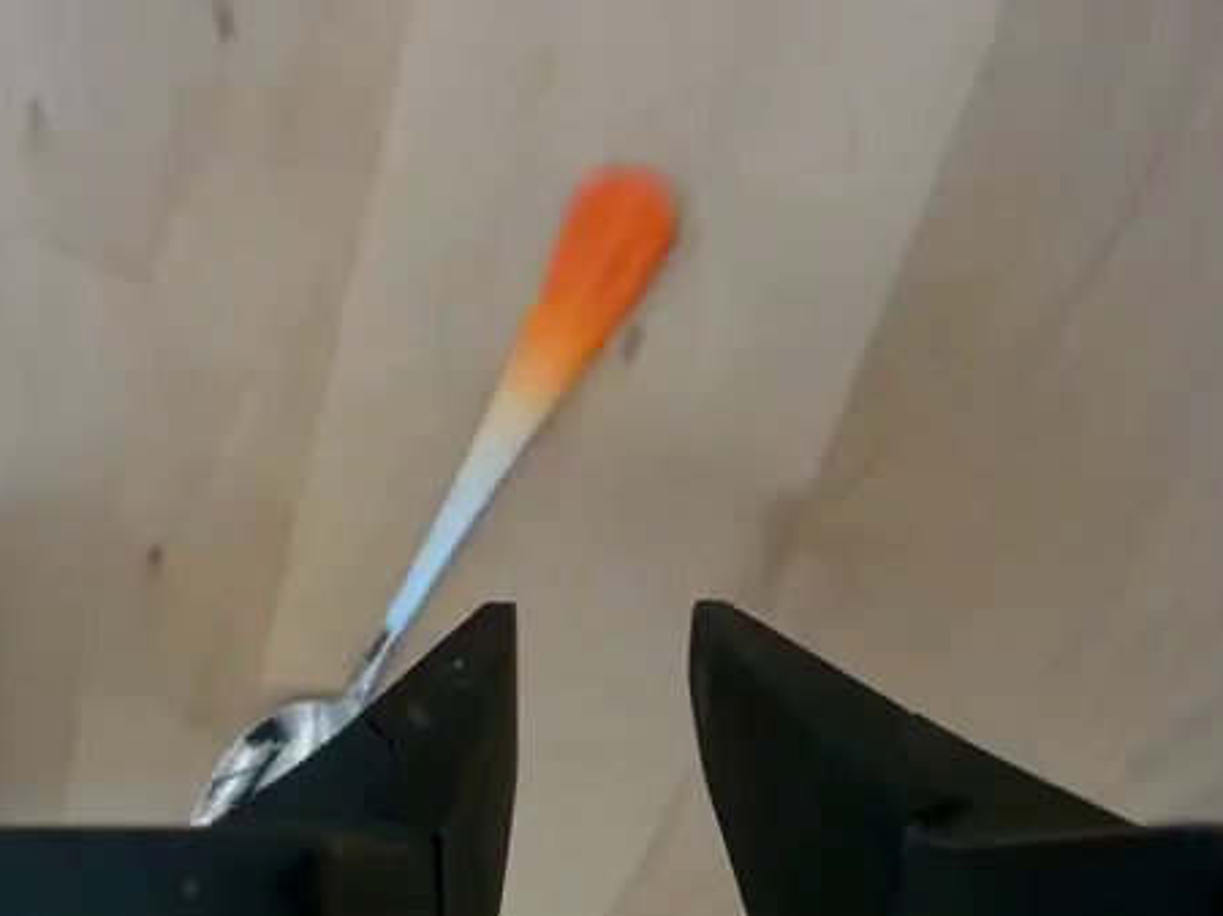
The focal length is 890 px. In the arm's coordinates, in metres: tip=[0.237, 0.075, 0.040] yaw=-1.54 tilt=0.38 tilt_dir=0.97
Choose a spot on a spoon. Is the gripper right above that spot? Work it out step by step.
Spoon: pixel (615, 235)
Where the gripper would land: (662, 578)
Offset right in the image ≈ -0.007 m
Offset up in the image ≈ 0.057 m
Image right, in the arm's axes = (cos(yaw), sin(yaw)) = (cos(-1.54), sin(-1.54)) = (0.031, -1.000)
Image up, in the arm's axes = (-sin(yaw), cos(yaw)) = (1.000, 0.031)
Move = offset right * image right + offset up * image up = -0.007 * (0.031, -1.000) + 0.057 * (1.000, 0.031) = (0.057, 0.009) m
New position = tip + move = (0.237, 0.075) + (0.057, 0.009) = (0.294, 0.084) m
Length of the move = sqrt(0.057^2 + 0.009^2) = 0.058 m
Lined up (within 0.02 m)? 0.058 >= 0.02, so no
